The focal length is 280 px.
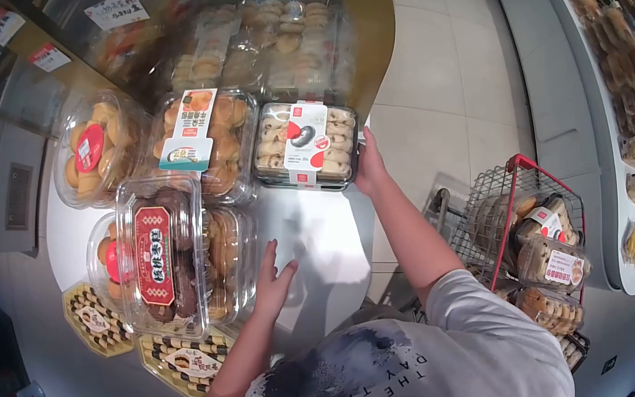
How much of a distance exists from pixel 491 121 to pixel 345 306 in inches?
55.07

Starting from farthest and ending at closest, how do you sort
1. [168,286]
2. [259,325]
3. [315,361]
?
1. [259,325]
2. [168,286]
3. [315,361]

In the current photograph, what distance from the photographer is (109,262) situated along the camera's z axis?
0.520 meters

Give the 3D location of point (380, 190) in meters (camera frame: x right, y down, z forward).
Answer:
(0.109, -0.014, 0.471)

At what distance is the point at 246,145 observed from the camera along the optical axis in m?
0.485

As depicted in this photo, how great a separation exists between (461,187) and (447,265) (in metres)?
1.111

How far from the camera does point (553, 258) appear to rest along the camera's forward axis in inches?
15.60

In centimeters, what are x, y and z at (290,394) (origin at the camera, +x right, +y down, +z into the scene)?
(-3.3, 20.9, 24.3)

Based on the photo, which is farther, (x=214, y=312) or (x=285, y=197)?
(x=285, y=197)

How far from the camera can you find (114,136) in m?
0.390

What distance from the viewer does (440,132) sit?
1347 mm

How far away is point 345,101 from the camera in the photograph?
23.02 inches

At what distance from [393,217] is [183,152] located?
37.9 cm

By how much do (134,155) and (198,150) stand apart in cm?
16.8

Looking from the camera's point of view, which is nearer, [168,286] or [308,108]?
[168,286]

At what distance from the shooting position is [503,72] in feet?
4.625

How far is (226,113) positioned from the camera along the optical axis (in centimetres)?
46.1

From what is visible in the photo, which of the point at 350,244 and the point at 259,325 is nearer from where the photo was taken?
the point at 259,325

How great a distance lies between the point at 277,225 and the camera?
25.96 inches

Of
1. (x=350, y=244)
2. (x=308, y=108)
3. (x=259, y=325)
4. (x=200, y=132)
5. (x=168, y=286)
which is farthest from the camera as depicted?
(x=350, y=244)

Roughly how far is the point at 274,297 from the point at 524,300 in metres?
0.510

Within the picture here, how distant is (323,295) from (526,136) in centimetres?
158.6

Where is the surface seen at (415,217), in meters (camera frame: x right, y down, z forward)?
(0.159, 0.030, 0.430)
